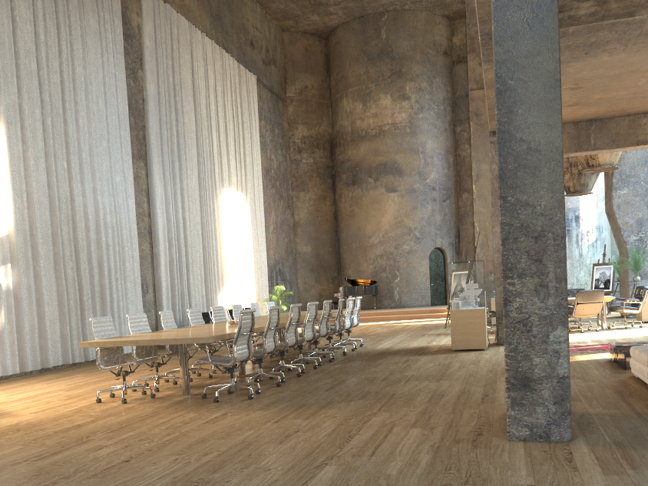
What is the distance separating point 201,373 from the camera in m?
10.4

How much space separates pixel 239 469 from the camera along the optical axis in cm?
443

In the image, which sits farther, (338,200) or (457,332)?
(338,200)

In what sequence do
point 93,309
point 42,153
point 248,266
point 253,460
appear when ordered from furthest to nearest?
point 248,266 → point 93,309 → point 42,153 → point 253,460

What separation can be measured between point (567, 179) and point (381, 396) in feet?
51.2

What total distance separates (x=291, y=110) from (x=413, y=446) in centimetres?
2435

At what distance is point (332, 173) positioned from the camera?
2903 cm

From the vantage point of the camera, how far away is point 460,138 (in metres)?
28.0

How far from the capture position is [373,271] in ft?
87.6

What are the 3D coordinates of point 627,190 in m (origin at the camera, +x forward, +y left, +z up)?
(17.93, -7.83, 1.33)

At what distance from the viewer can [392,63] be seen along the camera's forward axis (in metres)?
26.9

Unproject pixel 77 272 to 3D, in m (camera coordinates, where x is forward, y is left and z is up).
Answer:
(13.17, 4.83, -0.59)

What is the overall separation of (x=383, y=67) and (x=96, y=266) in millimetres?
16423

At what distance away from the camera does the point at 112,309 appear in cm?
1416

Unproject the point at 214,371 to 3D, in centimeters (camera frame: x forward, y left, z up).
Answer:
(1024, 169, -198)

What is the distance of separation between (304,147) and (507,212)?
23.6 meters

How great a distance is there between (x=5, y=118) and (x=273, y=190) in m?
14.4

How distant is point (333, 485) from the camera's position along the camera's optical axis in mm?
3931

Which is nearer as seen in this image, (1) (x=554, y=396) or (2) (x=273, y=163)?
(1) (x=554, y=396)

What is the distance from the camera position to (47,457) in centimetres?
510

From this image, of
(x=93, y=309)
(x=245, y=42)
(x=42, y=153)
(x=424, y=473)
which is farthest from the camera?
(x=245, y=42)

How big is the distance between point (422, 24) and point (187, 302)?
611 inches
